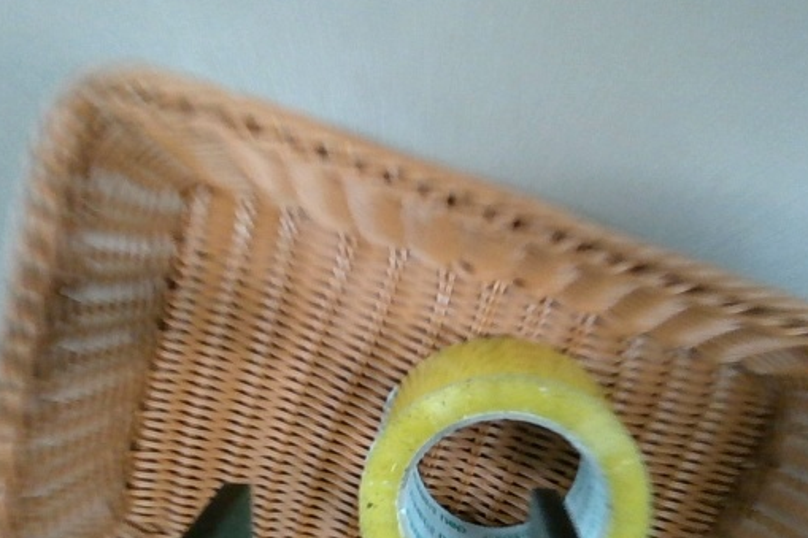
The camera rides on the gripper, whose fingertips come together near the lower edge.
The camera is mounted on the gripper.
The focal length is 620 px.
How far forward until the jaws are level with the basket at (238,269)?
4.3 inches from the fingertips.

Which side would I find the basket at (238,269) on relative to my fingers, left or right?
The answer is left.

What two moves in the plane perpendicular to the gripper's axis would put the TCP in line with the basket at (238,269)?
The gripper should go 2.8 inches to the left and 2.6 inches up.

